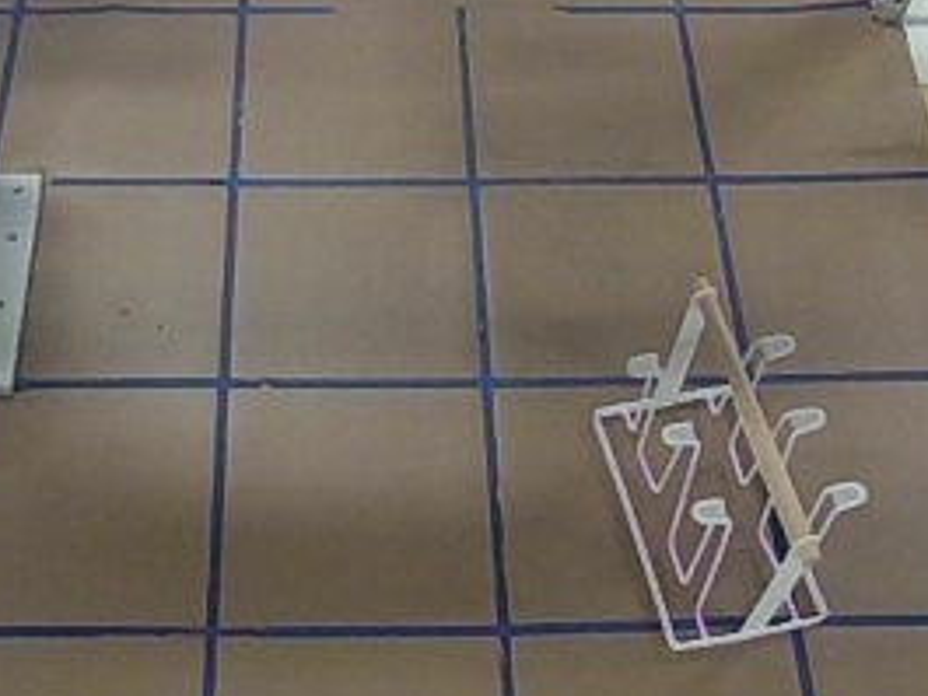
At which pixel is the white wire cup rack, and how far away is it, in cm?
(702, 459), 114.0 cm
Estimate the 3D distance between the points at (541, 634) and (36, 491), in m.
0.45
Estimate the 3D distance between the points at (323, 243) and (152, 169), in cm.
19.8
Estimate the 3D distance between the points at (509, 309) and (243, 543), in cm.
34.3
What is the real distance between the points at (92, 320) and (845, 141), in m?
0.78
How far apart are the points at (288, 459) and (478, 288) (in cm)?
25.6
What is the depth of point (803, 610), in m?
1.06
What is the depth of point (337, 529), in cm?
111.1
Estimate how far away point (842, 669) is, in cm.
104.0
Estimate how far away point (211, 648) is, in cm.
105.4
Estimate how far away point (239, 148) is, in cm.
132.1
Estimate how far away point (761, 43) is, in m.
1.39
